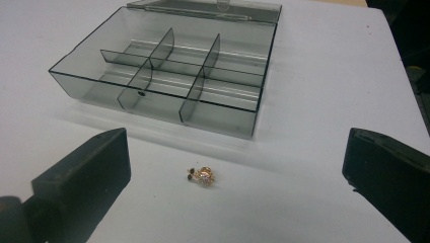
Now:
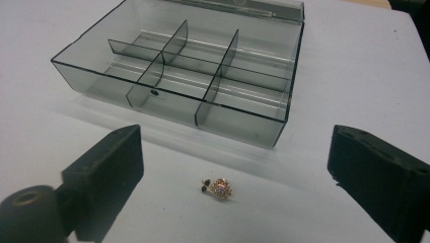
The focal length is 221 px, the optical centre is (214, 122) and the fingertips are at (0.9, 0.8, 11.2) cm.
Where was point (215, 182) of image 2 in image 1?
[198, 170]
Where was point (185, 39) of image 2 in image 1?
[171, 46]
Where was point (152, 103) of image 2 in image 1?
[142, 105]
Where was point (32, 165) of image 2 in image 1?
[36, 165]
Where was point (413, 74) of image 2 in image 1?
[384, 65]
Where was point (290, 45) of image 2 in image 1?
[266, 44]
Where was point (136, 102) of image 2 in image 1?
[127, 105]
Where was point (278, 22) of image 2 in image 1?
[254, 25]
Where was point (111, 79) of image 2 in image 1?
[103, 84]
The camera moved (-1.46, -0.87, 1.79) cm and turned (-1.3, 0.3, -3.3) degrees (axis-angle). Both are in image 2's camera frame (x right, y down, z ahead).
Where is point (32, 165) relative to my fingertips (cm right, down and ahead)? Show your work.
Match in image 1: (36, 165)
Lens distortion: small
Without the rotation = (36, 165) rotated by (1.3, -0.3, 3.3) degrees = (33, 150)
Shift in y = 150 - 165 = -15 px
Pixels from centre = 150 - 122 = 28 px
Depth = (focal length · move down - pixels from centre · move ahead) / shift = (221 · (-0.87) - 28 · 1.79) / (-15) = (-192.27 - 50.12) / (-15) = -242.39 / (-15) = 16.2 cm
Right of the camera ≈ -13.5 cm
Down from the camera ≈ 3.2 cm
From the fingertips = (right, down, depth) - fingertips = (-13.5, 3.2, 16.2) - (0.9, 0.8, 11.2) = (-14.4, 2.4, 5.0) cm
If I closed now, would that point be between the fingertips? no
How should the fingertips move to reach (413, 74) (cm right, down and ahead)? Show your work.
Match in image 1: (384, 65)
Lens distortion: small
Without the rotation = (384, 65) rotated by (1.3, -0.3, 3.3) degrees = (386, 70)
Shift in x = 386 - 413 = -27 px
Pixels from centre = 386 - 214 = 172 px
Depth = (focal length · move right - pixels from centre · move ahead) / shift = (221 · (-1.46) - 172 · 1.79) / (-27) = (-322.66 - 307.88) / (-27) = -630.54 / (-27) = 23.4 cm
Right of the camera ≈ 21.3 cm
Down from the camera ≈ -5.1 cm
From the fingertips = (right, down, depth) - fingertips = (21.3, -5.1, 23.4) - (0.9, 0.8, 11.2) = (20.4, -5.9, 12.2) cm
If I closed now, would that point be between the fingertips? no
